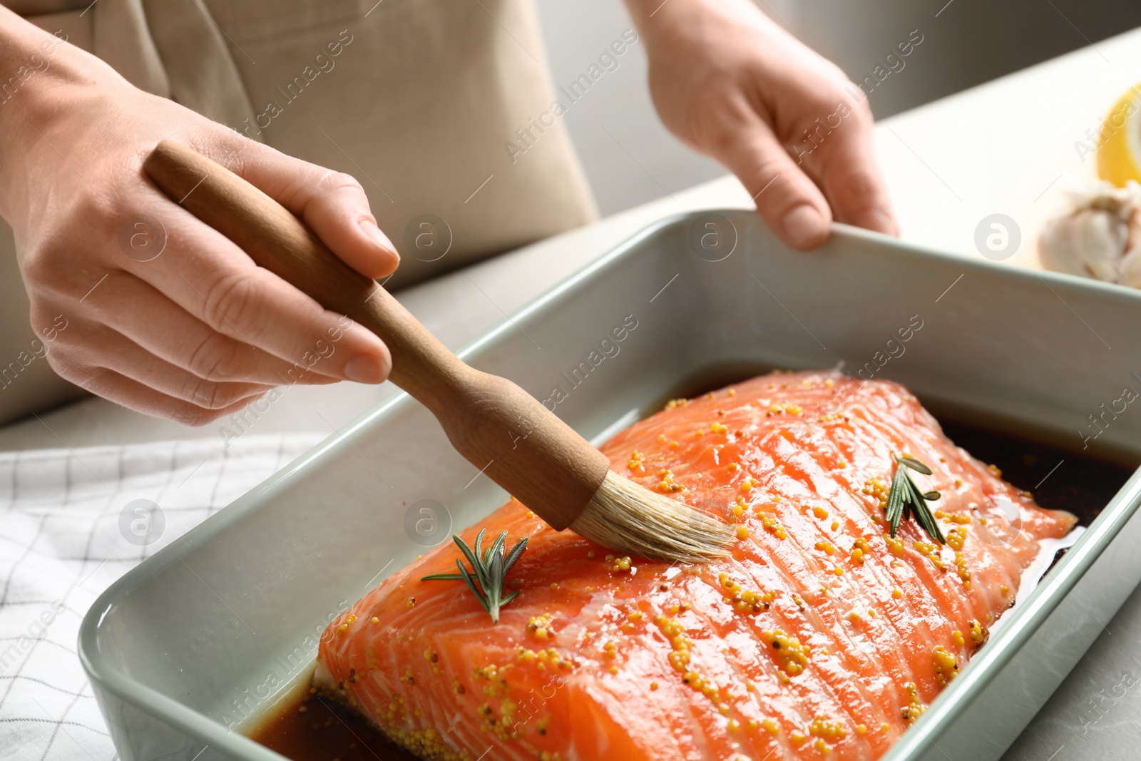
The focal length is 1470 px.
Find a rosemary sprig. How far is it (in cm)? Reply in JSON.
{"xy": [485, 570], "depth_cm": 41.4}
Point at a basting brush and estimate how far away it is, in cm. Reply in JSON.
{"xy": [444, 378], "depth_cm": 40.2}
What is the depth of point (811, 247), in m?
0.55
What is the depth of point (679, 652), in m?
0.39
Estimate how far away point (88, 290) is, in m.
0.40
